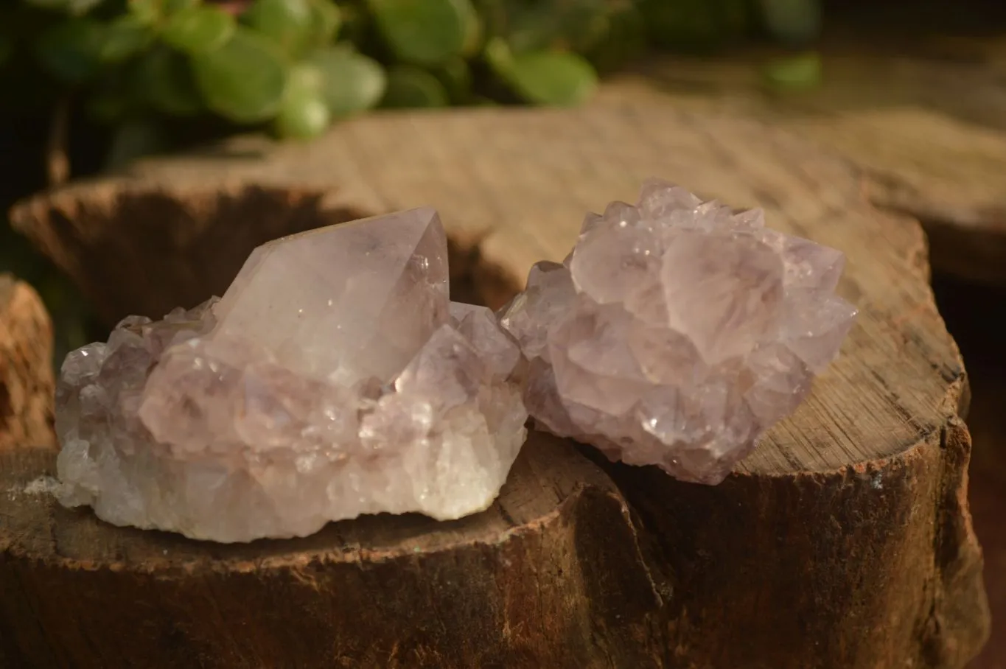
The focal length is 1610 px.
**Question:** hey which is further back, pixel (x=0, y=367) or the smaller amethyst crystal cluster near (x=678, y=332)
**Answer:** Pixel (x=0, y=367).

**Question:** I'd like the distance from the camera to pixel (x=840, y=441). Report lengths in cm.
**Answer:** Around 27.4 cm.

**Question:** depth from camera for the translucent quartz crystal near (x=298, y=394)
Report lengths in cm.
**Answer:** Around 25.0 cm.

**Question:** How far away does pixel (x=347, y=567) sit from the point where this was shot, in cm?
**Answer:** Around 25.0 cm.

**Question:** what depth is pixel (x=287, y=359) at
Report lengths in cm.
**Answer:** Around 25.4 cm.

